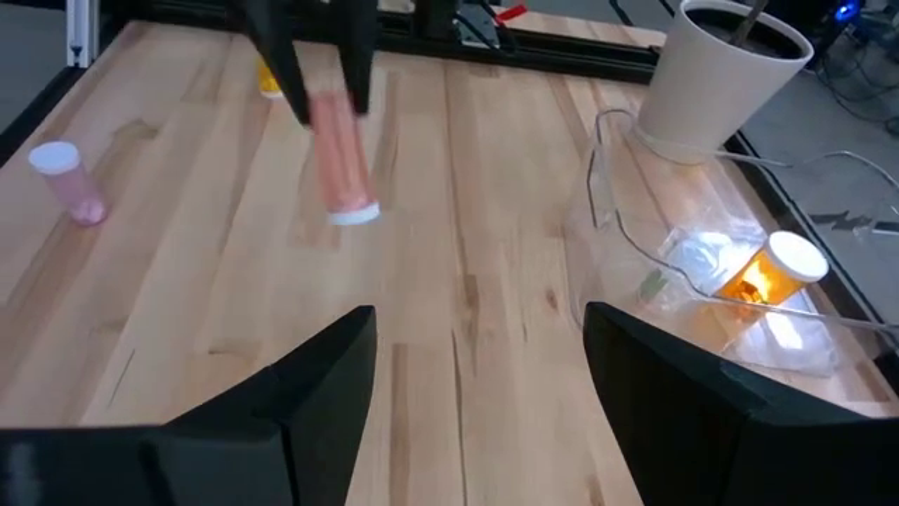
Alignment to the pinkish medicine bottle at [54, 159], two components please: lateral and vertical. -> 276mm left, 5mm up
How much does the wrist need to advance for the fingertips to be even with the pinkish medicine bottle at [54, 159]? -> around 213mm
